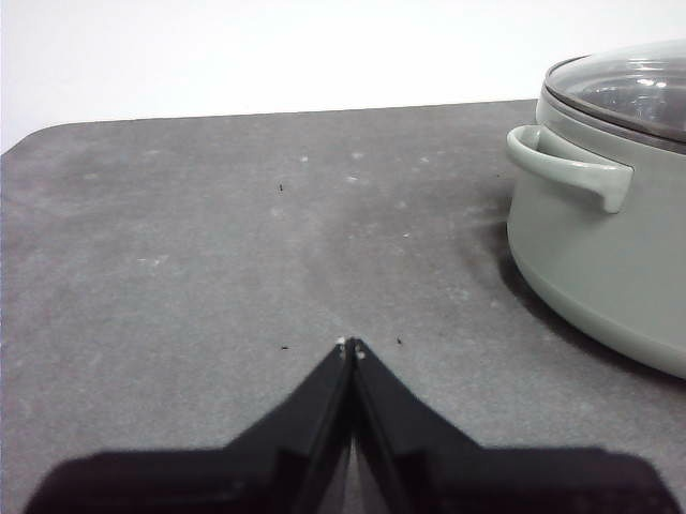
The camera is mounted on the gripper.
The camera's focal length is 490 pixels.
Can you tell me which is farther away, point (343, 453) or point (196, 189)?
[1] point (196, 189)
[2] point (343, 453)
1
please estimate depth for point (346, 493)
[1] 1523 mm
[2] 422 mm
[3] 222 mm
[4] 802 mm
3
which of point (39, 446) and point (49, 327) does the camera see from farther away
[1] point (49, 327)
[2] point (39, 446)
1
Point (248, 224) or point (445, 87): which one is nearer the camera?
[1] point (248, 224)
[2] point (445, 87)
1
